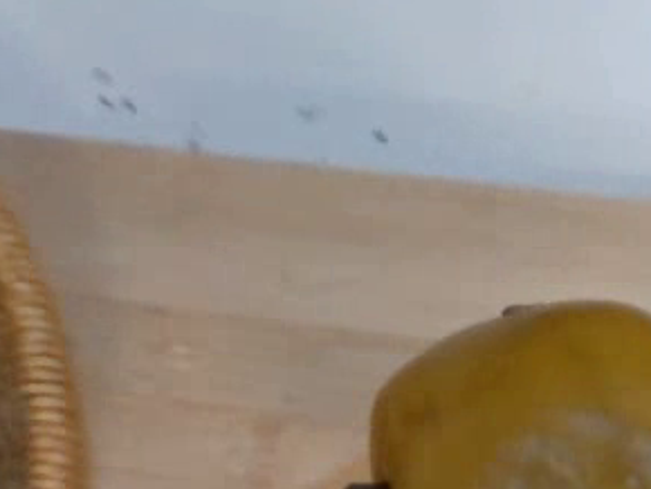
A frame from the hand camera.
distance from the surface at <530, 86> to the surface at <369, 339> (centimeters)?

9.1 centimetres

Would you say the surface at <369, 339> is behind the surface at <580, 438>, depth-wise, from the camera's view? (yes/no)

yes

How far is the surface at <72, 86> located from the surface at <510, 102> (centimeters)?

12.9 centimetres

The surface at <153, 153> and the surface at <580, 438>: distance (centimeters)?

23.1 centimetres

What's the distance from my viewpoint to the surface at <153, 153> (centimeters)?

37.6 centimetres

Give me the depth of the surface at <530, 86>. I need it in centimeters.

38.8 centimetres

